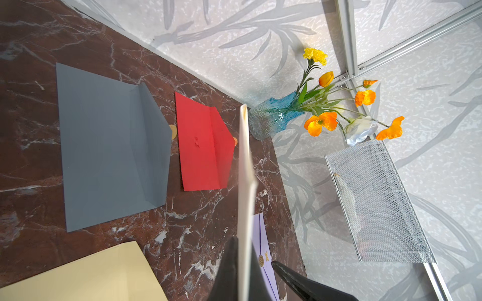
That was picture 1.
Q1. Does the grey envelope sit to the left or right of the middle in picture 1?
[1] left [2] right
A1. [1] left

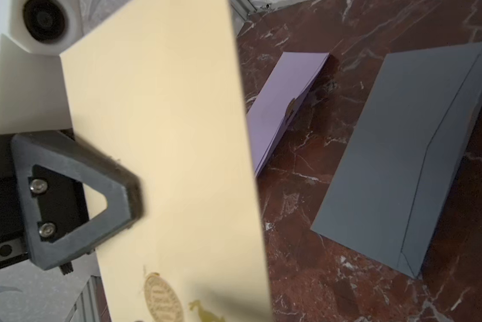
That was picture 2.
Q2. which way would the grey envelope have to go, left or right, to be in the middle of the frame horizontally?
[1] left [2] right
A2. [1] left

